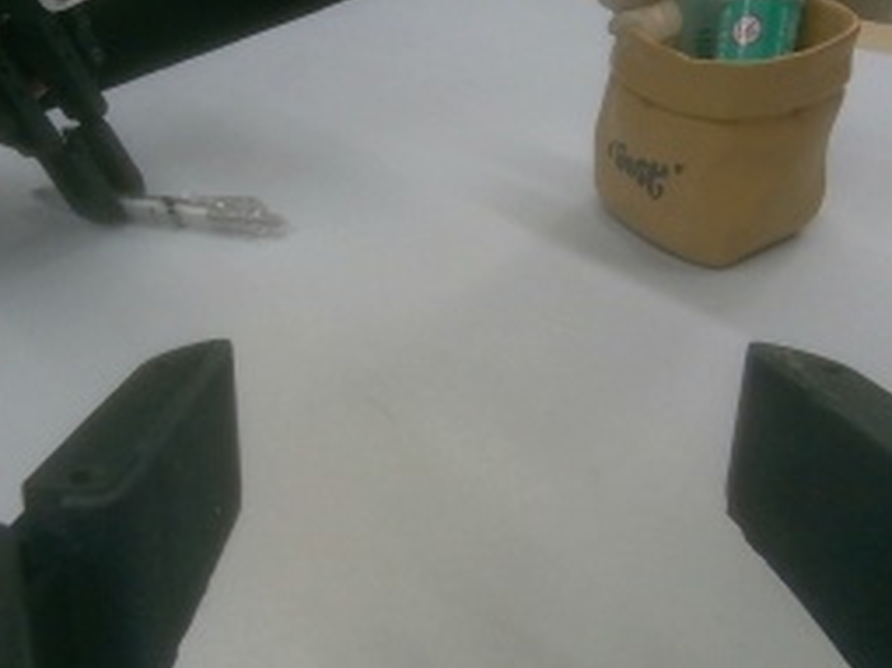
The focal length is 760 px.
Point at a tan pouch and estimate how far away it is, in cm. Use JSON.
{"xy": [711, 127], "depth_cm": 24.2}
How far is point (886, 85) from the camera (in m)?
0.36
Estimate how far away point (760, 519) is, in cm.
9.3
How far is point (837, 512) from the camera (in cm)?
8.0
